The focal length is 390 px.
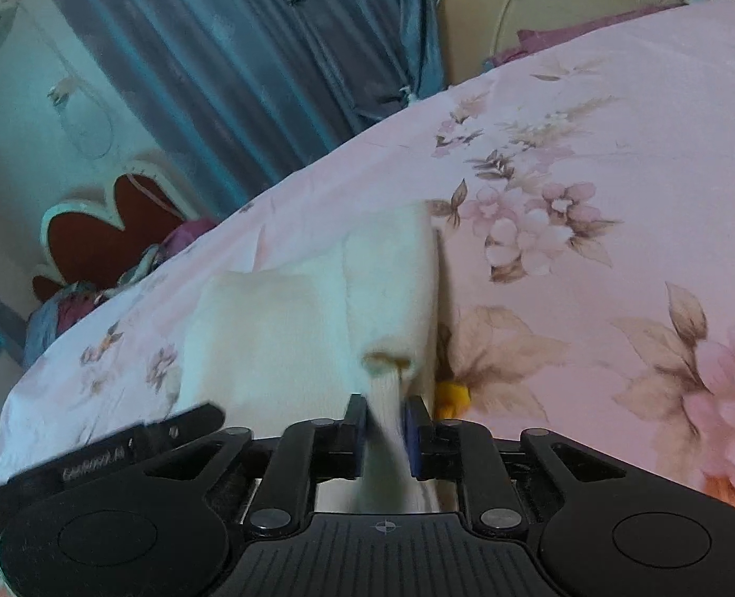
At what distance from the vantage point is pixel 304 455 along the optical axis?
8.0 cm

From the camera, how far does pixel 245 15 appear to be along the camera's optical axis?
1105 millimetres

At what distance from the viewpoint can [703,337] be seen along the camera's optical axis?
5.26 inches

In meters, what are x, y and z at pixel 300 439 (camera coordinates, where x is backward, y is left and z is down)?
(-0.088, 0.016, 0.033)

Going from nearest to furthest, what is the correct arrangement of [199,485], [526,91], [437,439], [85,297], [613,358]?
[199,485]
[437,439]
[613,358]
[526,91]
[85,297]

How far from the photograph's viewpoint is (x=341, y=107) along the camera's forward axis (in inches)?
54.78

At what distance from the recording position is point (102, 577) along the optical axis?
0.035 metres

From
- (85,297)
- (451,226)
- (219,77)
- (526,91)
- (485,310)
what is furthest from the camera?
(85,297)

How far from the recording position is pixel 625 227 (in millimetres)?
199

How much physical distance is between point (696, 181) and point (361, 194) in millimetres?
303

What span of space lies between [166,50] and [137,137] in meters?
0.457

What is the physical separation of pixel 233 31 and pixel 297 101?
15.55 inches

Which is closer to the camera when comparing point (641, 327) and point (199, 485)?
point (199, 485)

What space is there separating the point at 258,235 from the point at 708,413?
0.438 meters

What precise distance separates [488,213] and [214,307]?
0.206 m

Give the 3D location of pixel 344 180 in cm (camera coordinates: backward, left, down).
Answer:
(-42.1, 2.6, -13.0)

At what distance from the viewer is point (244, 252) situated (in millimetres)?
432

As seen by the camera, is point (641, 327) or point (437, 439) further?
point (641, 327)

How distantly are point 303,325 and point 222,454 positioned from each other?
0.135 metres

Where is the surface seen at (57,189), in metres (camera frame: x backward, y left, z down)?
(-1.542, 1.643, -0.588)

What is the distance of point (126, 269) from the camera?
1830 millimetres

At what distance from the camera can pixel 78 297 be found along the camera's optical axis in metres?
1.698

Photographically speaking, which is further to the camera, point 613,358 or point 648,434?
point 613,358
